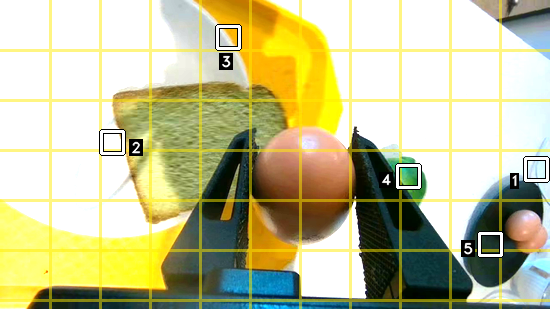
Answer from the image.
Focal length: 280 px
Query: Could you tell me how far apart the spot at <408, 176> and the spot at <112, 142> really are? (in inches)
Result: Approx. 11.4 inches.
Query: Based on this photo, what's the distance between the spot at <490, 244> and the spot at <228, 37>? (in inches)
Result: Approx. 21.3 inches.
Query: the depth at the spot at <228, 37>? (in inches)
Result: Approx. 9.0 inches.
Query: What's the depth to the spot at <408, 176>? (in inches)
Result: Approx. 11.9 inches.
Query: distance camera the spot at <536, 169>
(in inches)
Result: Approx. 20.8 inches.
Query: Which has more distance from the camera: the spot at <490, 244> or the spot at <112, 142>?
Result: The spot at <490, 244>.
